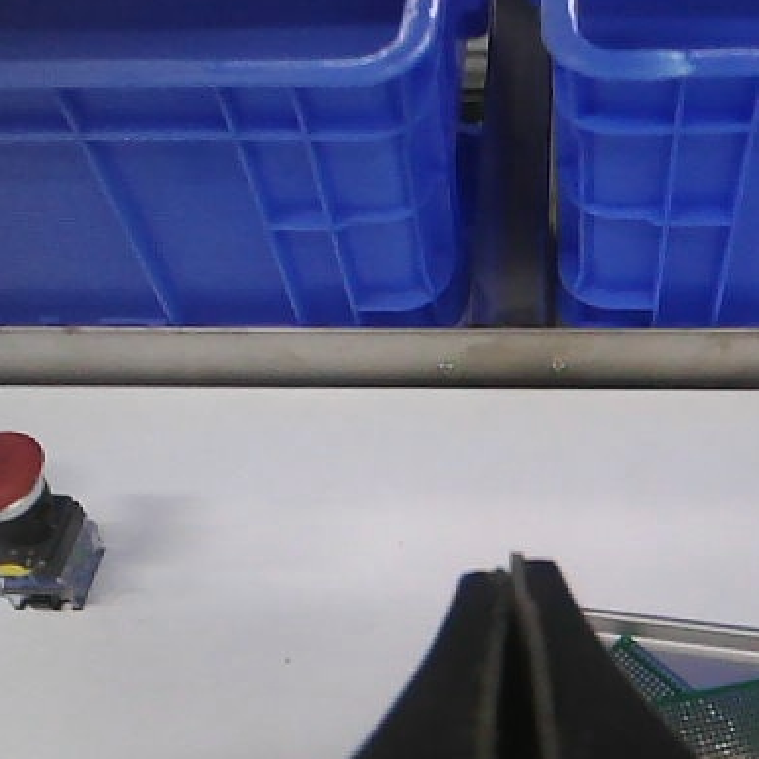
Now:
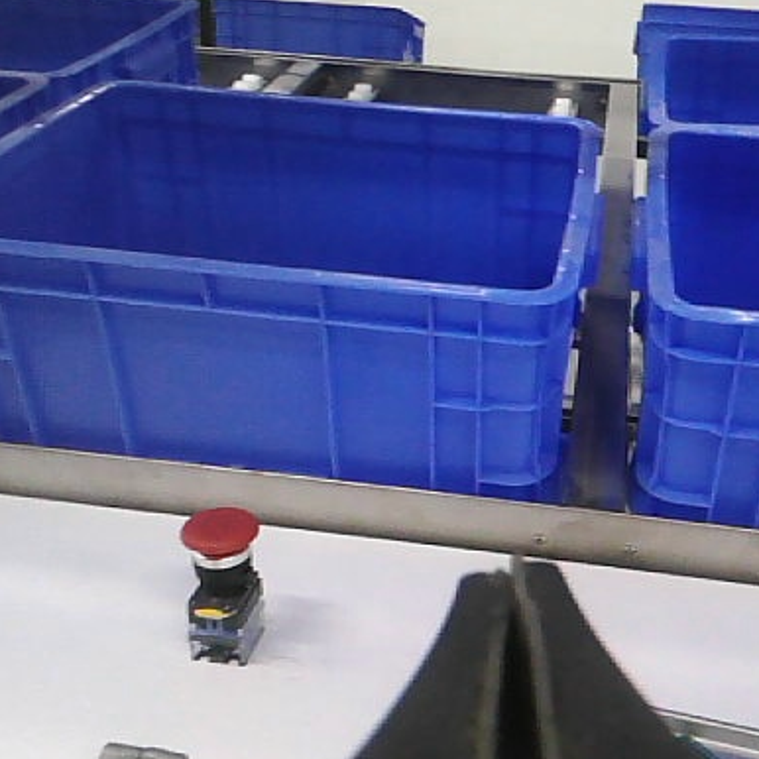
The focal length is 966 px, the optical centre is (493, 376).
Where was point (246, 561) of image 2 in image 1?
[42, 497]
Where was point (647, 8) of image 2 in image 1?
out of view
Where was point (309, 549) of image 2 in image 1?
[159, 417]
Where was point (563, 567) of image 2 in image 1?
[478, 398]
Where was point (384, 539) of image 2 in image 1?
[253, 389]
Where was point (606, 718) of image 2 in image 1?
on the gripper
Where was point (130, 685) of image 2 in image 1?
out of view
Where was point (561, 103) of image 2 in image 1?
out of view
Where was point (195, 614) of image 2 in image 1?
out of view
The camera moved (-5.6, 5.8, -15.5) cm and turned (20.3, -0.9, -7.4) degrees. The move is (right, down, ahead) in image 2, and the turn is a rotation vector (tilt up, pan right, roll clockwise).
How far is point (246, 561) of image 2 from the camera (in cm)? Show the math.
In image 1: (42, 497)
Lens distortion: small
Without the rotation = (42, 497) rotated by (-20.3, 0.9, 7.4) degrees = (-22, 806)
Parallax in x = -22 - 246 = -268 px
Pixels from centre = -22 - 493 = -515 px
Depth = (focal length * move right - pixels from centre * move ahead) / parallax = (966 * (-5.6) - (-515) * (-15.5)) / (-268) = (-5409.6 - 7982.5) / (-268) = -13392.1 / (-268) = 50.0 cm
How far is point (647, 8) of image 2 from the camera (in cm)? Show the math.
In image 1: out of view, so can't triangulate
Depth by eye ≈ 175.5 cm
